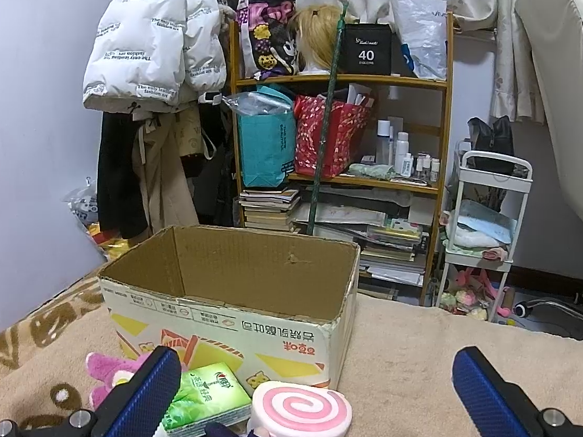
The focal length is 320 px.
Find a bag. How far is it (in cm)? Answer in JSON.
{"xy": [267, 136], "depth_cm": 93.3}
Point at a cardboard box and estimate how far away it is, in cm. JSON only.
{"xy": [259, 280], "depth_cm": 39.1}
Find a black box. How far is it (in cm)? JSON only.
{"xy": [366, 44], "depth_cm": 78.8}
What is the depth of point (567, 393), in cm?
26.3
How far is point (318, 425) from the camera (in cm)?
21.6
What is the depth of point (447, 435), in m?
0.249
